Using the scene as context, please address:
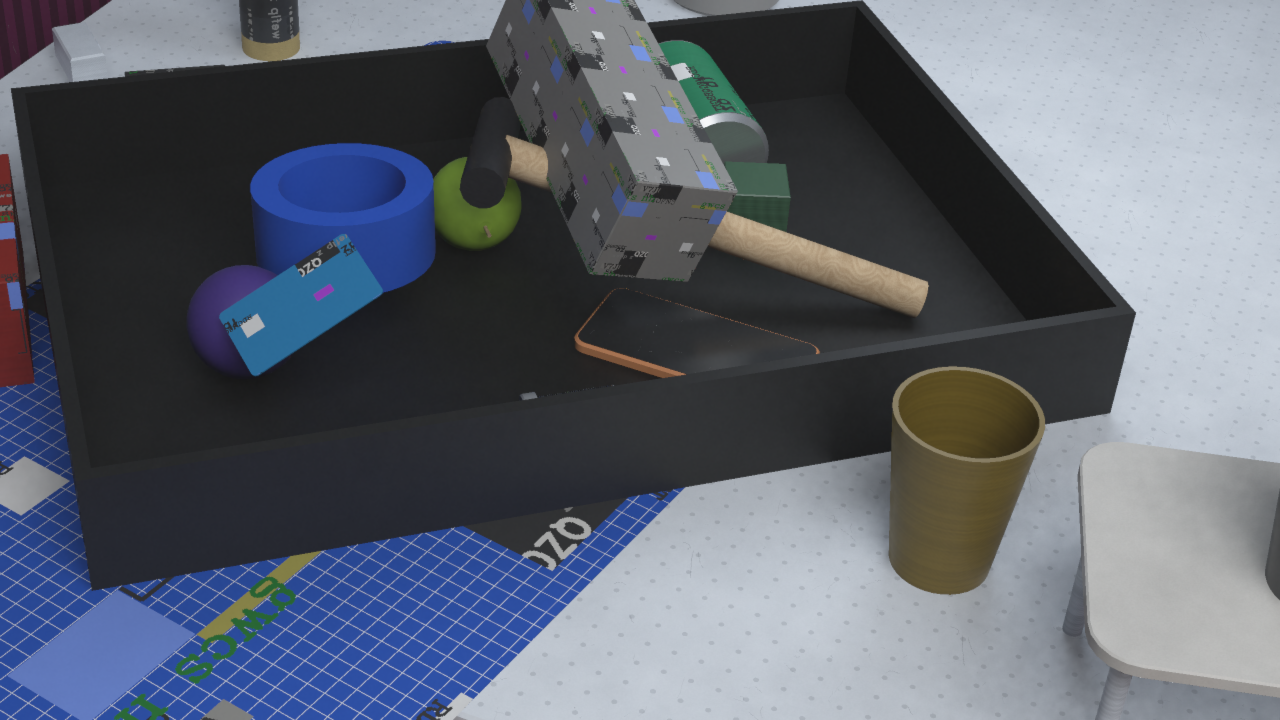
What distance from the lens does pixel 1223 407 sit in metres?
1.221

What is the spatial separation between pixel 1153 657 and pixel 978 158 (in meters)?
0.501

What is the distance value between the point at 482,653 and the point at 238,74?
0.495 m

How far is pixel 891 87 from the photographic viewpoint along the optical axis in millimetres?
1417

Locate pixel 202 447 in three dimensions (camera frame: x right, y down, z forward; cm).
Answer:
(-24.7, 4.9, 112.9)

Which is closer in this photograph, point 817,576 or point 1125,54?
point 817,576

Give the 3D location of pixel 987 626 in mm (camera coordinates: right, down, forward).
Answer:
(183, 141, 1057)

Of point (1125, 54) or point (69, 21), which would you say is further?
point (69, 21)

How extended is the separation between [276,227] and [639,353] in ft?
0.748

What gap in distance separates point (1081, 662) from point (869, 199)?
0.439 metres

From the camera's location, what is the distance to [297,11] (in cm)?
148.7

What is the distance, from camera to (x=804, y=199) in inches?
54.14

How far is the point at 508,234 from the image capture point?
4.228 feet

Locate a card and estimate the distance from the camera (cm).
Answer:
(300, 304), 112.4 cm

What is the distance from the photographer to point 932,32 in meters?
1.590

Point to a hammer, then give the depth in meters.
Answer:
[731, 236], 1.237 meters

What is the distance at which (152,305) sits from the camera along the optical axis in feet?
4.047

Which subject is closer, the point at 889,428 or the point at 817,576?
the point at 817,576

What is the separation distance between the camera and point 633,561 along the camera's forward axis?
3.544ft
